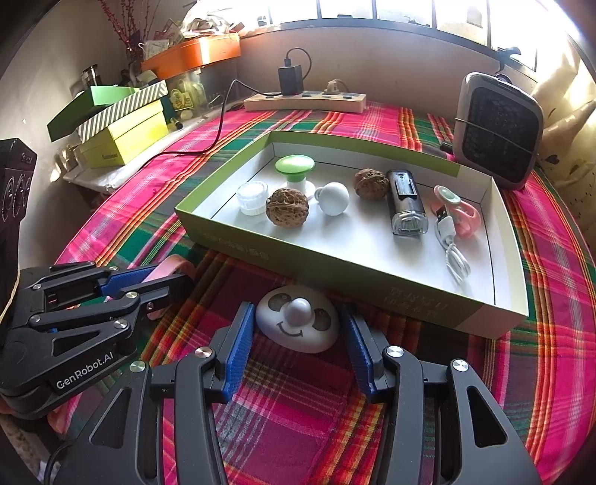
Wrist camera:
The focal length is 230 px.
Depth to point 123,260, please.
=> 7.0in
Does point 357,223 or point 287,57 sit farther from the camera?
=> point 287,57
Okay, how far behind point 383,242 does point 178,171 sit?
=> 4.6in
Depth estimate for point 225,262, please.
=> 6.4in
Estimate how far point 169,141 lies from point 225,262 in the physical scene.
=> 15.1in
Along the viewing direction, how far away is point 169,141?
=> 15.1in
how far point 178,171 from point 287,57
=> 13.0in
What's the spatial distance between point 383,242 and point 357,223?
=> 1.0in
